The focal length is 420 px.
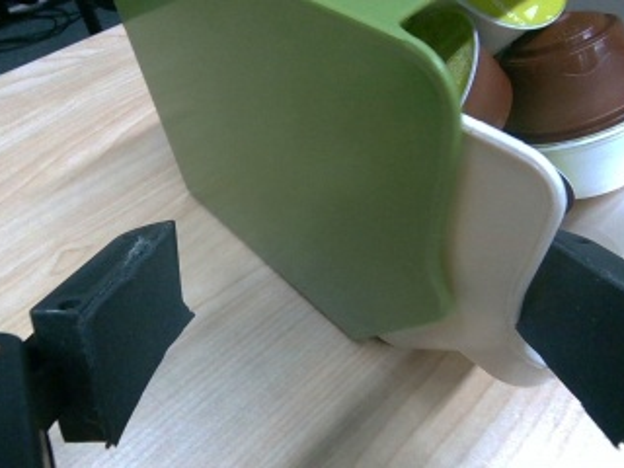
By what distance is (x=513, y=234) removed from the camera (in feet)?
0.248

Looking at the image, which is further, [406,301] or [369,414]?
[369,414]

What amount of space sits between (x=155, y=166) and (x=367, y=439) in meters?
0.179

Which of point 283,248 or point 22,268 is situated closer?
point 283,248

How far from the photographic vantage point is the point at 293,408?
0.519 ft

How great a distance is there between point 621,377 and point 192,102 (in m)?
0.140

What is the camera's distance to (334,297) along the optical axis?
0.521 ft

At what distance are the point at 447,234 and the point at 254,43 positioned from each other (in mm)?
63

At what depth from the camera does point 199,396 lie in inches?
6.38

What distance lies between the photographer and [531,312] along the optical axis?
8.8cm

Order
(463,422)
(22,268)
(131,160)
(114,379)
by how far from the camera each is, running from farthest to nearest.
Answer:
(131,160) > (22,268) > (463,422) > (114,379)

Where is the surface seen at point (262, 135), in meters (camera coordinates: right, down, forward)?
(-0.015, -0.029, 0.125)

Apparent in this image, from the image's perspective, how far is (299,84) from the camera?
0.097 metres

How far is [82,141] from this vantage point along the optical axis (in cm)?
25.4

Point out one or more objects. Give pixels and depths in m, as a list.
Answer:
- green shell (305, 147): 0.111 m

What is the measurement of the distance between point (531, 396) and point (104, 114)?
0.914ft

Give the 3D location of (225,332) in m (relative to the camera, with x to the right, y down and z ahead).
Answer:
(-0.036, 0.041, 0.177)

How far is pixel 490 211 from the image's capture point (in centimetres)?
7.5
